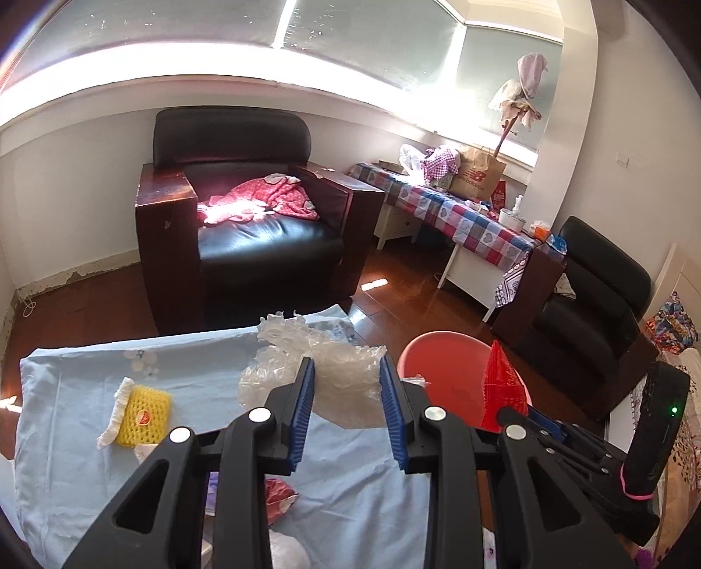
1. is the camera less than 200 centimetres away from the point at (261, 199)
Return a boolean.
true
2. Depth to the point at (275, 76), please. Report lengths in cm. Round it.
That's 100 centimetres.
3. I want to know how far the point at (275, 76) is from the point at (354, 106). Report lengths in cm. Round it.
Looks like 56 centimetres.
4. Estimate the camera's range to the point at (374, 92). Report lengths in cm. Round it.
It's about 141 centimetres away.
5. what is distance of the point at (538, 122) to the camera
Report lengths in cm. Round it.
Maybe 123 centimetres.
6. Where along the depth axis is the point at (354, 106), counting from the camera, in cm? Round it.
Its depth is about 138 centimetres.
